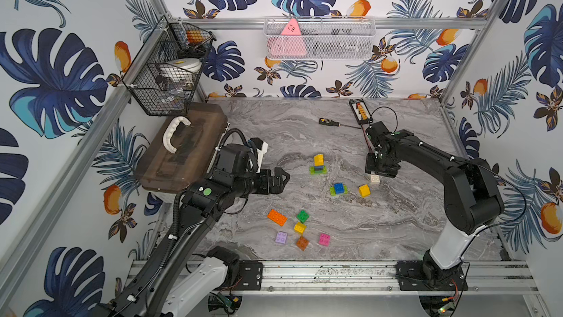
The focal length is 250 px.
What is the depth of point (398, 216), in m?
0.880
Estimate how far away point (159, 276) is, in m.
0.413
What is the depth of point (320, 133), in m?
1.105
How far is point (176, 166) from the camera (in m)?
0.814
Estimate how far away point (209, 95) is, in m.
1.261
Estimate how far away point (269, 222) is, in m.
0.868
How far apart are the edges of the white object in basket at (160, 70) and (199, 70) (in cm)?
11.7
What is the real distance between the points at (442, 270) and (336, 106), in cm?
76.0
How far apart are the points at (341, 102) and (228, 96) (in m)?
0.564
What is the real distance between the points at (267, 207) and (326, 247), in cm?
24.2
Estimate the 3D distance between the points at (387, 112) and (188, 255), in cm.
96.6
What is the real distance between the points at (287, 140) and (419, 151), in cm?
60.0
